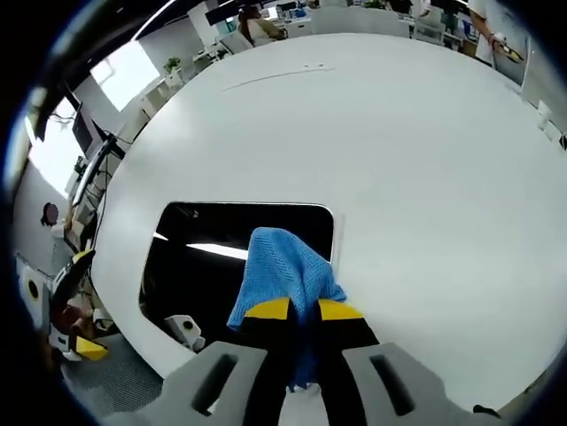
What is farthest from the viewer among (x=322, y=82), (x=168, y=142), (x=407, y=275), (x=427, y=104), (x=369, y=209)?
(x=168, y=142)

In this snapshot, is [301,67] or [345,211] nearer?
[345,211]

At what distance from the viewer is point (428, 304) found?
10.5 cm

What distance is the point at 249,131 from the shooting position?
0.803ft

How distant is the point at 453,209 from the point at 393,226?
72 mm

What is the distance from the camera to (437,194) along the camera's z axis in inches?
5.53

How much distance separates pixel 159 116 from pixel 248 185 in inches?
23.84

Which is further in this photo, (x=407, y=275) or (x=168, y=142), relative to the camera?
(x=168, y=142)

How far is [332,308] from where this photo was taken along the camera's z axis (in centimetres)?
9.1

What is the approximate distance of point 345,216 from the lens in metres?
0.153

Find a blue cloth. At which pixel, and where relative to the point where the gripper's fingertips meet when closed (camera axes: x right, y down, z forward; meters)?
[285,275], offset (-0.016, -0.019, -0.017)

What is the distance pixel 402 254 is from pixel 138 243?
1.088 ft

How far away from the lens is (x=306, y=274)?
0.352 ft

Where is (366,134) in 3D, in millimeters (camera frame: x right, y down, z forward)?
(86, -96, 192)

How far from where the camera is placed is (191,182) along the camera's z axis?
8.91 inches

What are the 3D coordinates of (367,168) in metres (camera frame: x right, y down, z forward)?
(0.073, -0.047, 0.171)

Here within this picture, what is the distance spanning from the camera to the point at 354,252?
0.139m

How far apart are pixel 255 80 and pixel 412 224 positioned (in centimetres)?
44.2
